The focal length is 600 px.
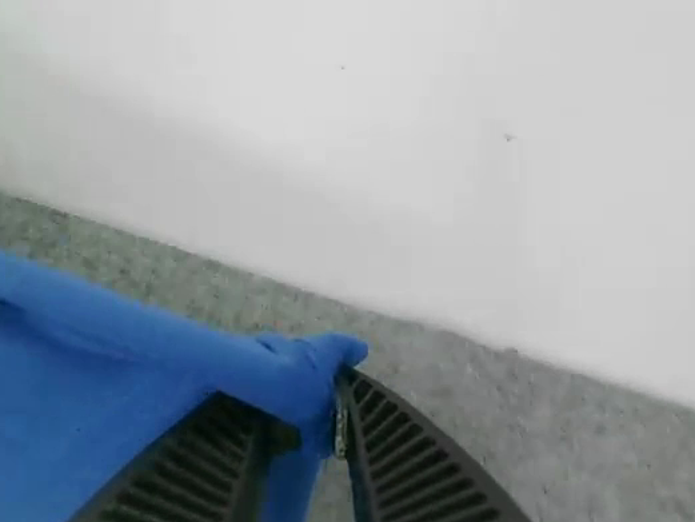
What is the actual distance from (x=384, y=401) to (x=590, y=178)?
208mm

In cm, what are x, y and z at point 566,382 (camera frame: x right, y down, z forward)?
(13.1, 7.3, 35.7)

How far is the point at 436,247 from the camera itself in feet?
1.065

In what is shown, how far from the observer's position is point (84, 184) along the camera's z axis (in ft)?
1.058

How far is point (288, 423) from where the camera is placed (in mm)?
119

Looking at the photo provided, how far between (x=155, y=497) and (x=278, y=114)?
0.704 feet

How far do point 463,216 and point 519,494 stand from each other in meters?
0.143

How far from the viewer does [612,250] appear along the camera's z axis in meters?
0.309

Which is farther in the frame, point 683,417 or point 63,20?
point 683,417

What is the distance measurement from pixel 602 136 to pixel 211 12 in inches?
6.87

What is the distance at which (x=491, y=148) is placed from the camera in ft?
0.907

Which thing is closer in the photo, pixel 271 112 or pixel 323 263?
pixel 271 112

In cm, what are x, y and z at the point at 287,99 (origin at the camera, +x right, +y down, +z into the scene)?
(-2.7, -7.2, 27.1)

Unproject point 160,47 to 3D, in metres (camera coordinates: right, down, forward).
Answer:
(-0.079, -0.091, 0.260)

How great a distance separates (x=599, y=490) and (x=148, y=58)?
306mm

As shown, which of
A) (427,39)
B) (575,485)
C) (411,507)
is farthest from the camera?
(575,485)

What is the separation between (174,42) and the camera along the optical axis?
0.845 ft

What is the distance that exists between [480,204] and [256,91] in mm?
121

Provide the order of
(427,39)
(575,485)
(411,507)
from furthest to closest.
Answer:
(575,485) → (427,39) → (411,507)

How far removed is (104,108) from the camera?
28.6 cm

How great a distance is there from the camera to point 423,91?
261mm

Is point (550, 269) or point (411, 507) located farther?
point (550, 269)

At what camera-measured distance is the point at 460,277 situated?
337 mm
